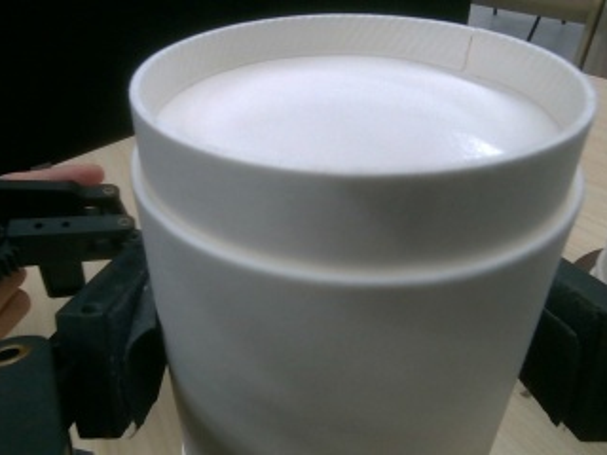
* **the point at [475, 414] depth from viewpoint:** 2.7 in
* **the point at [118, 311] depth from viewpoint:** 2.7 in
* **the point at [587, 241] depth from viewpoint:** 10.7 in
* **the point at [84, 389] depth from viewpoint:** 2.7 in
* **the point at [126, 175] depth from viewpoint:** 15.6 in
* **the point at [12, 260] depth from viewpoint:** 6.2 in
